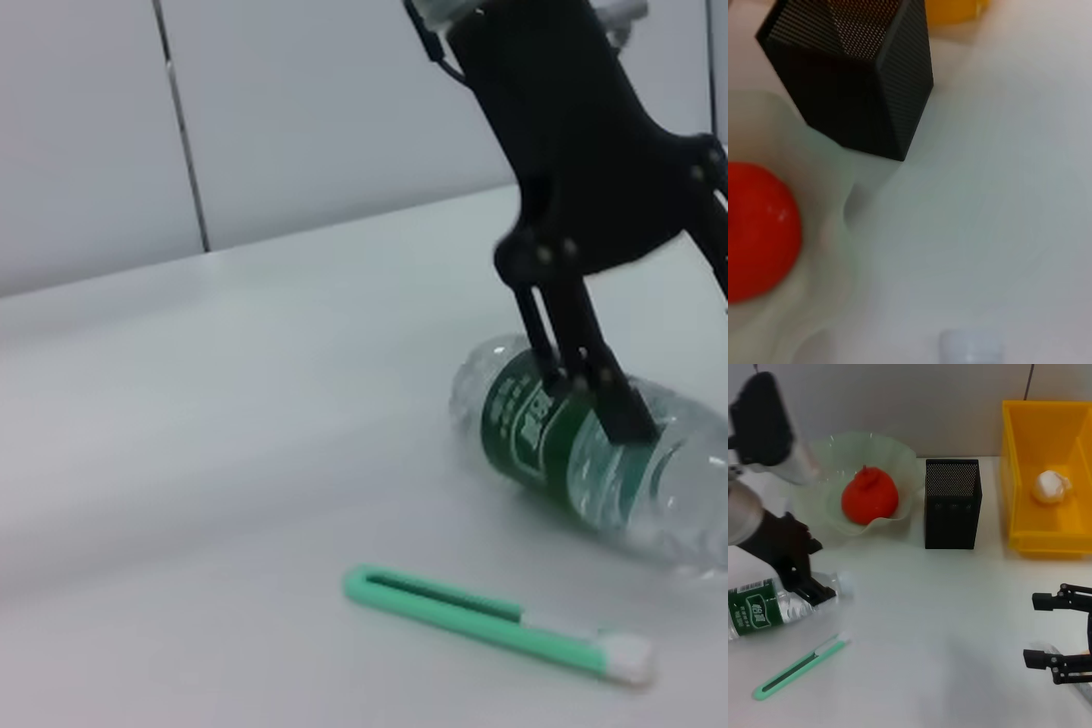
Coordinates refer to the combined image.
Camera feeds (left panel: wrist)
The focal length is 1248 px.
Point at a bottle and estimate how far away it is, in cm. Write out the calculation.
Location: (654, 466)
Endpoints: (612, 545), (686, 397)
Apparent size = √((686 − 612)² + (545 − 397)²) = 165 px
True size ≈ 6.2 cm
Depth = focal length × true size ÷ apparent size = 1248 × 6.2 ÷ 165 = 46.9 cm
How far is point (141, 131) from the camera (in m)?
0.858
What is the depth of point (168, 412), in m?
0.648
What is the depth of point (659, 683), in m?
0.414
